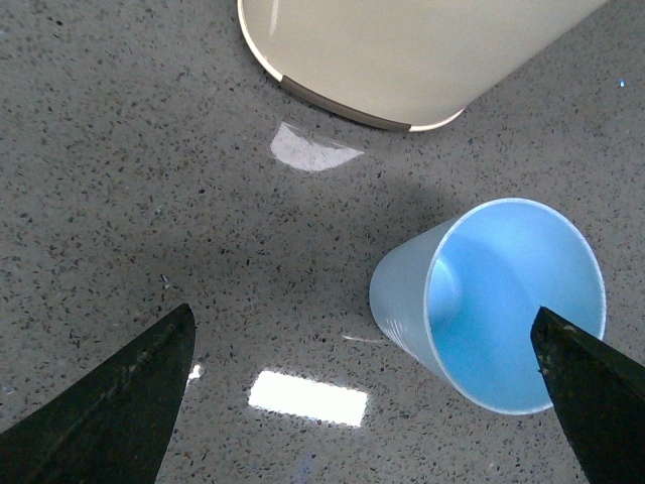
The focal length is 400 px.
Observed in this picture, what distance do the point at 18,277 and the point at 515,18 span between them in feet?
0.721

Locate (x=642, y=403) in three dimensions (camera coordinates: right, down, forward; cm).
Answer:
(5.6, 2.7, 7.0)

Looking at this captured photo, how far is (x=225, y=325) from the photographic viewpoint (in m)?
0.196

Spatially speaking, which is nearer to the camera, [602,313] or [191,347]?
[191,347]

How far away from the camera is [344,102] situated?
198 millimetres

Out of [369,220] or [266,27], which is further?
[369,220]

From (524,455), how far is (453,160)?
0.586 feet

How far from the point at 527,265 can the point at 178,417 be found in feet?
0.575

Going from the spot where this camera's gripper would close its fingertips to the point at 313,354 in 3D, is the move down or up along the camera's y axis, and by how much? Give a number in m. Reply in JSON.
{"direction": "down", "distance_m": 0.036}

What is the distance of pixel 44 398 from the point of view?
0.173m

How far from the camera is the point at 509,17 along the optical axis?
129 mm

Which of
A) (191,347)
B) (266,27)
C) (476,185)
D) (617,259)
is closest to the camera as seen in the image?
(191,347)

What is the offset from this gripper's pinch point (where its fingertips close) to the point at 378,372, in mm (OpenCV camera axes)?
(20, 48, 113)

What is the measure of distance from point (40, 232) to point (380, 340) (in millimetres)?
172

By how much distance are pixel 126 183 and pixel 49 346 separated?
3.17 inches

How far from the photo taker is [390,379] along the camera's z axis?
0.217m

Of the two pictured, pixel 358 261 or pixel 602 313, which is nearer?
pixel 602 313

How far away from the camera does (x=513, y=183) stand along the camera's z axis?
25.1 centimetres

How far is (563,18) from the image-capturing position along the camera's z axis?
0.437ft

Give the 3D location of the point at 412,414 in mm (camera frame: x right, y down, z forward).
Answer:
(49, 91, 218)

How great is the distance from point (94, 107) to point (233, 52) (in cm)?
7.5

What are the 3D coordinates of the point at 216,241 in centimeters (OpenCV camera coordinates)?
(-5.2, -0.3, 19.9)

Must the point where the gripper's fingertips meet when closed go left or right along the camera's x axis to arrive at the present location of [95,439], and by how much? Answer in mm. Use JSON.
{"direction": "left", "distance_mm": 47}

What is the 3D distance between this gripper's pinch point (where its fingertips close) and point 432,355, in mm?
48

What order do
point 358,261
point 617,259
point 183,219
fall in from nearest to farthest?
point 183,219 → point 358,261 → point 617,259

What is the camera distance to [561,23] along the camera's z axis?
0.137 metres

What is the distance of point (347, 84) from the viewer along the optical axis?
184mm
